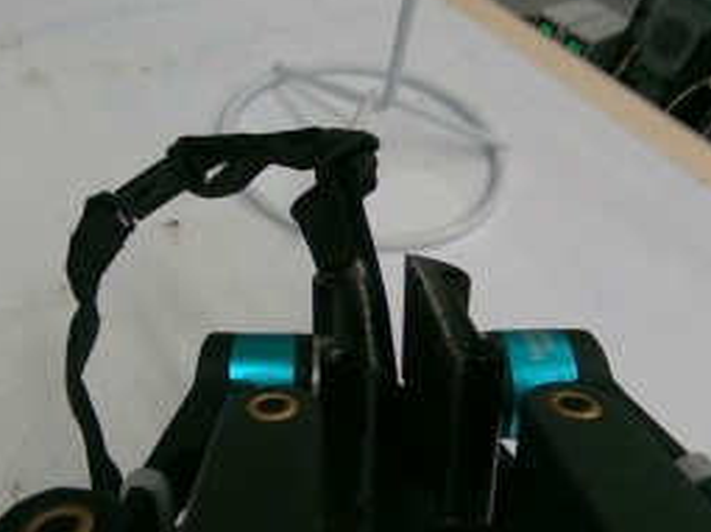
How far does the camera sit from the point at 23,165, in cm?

about 25.3 centimeters

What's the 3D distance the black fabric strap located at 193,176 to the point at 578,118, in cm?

about 25.6 centimeters

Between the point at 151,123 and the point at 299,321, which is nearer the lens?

the point at 299,321

